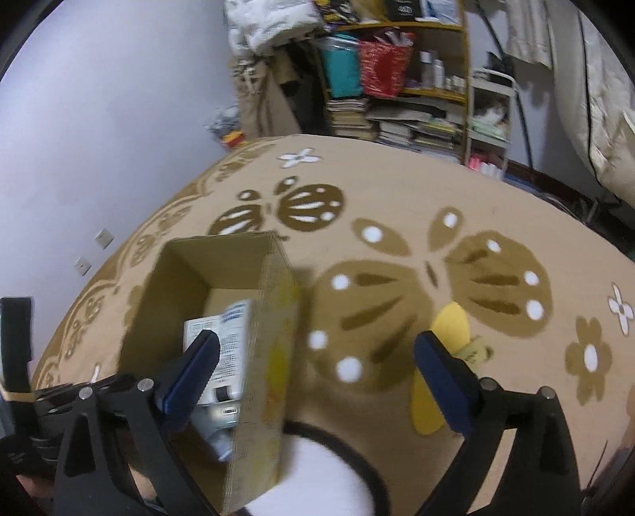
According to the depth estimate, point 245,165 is 55 centimeters from the camera.
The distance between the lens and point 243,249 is 24 centimeters.
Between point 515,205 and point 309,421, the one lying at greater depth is point 515,205.
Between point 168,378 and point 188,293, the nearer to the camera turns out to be point 168,378.
